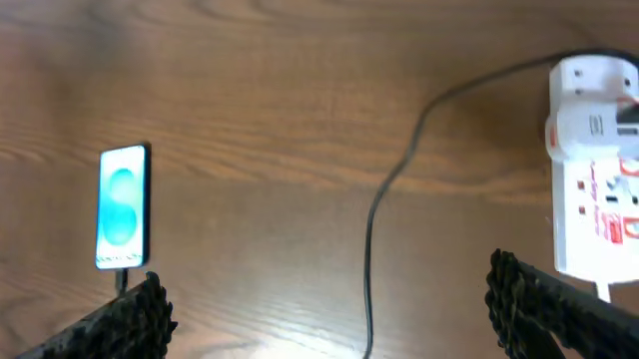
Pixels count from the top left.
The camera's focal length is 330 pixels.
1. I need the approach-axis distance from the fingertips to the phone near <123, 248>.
255 mm
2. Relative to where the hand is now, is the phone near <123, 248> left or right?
Left
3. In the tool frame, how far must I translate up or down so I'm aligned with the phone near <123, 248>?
Down: 176 mm
